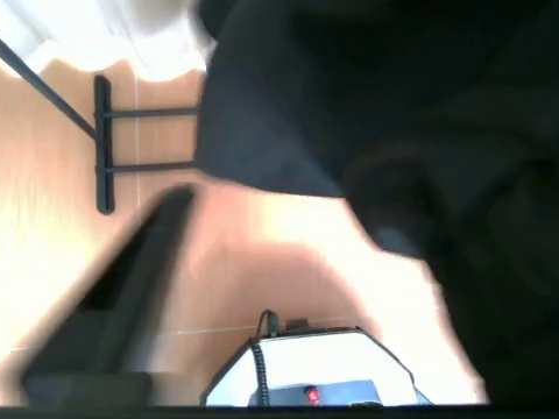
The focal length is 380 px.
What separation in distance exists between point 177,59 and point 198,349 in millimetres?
832

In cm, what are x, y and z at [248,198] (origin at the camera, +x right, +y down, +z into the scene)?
(-8.8, -3.4, 112.9)

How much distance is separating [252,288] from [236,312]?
0.079m

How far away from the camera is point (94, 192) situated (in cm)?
109.0

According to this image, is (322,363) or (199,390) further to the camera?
(199,390)

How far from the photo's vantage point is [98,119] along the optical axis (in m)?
1.099

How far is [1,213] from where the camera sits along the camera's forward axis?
1054 millimetres

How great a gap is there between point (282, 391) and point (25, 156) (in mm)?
942

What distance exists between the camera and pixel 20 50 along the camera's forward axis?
105.0 centimetres

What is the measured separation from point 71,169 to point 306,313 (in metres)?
0.782

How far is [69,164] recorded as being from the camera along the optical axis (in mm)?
1097

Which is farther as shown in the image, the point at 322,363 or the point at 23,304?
the point at 23,304

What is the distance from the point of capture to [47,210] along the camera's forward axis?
1.068 meters

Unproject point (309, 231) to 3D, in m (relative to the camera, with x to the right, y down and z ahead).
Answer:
(0.089, 0.062, 1.127)

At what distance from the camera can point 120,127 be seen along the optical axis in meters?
1.126

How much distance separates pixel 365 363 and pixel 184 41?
94.6 centimetres

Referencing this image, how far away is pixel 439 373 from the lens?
1.091 metres

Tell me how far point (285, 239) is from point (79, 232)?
57.2 centimetres

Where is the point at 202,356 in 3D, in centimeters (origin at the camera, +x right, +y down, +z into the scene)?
(-20.8, 39.8, 104.1)

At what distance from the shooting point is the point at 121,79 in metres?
1.149
